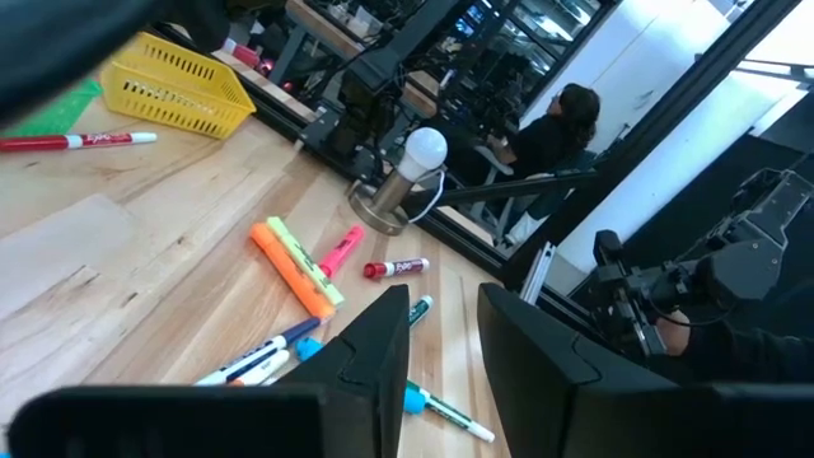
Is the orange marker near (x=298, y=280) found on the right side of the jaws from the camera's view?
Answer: No.
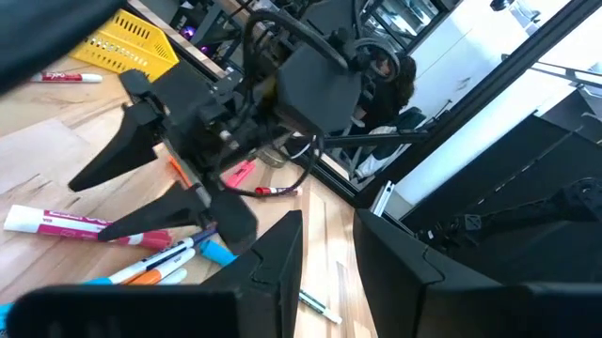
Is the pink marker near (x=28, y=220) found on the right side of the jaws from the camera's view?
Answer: No.
